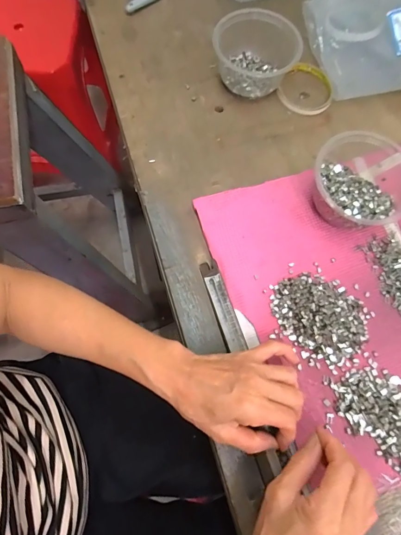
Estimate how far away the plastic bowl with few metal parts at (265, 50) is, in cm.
47.6
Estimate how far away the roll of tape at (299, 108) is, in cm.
50.1
